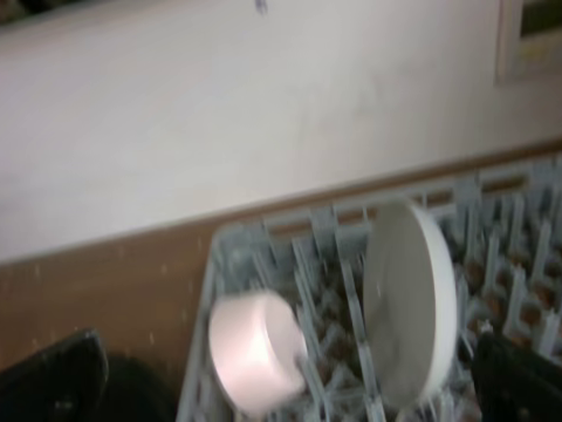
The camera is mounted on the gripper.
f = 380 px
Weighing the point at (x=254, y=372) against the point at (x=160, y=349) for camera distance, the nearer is the point at (x=254, y=372).
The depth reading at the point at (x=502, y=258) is 18.9 in.
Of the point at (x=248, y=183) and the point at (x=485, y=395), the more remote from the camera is the point at (x=248, y=183).
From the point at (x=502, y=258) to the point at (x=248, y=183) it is 17.1 in.
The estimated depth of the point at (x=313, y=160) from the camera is 27.4 in.
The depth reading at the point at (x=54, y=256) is 31.1 in.
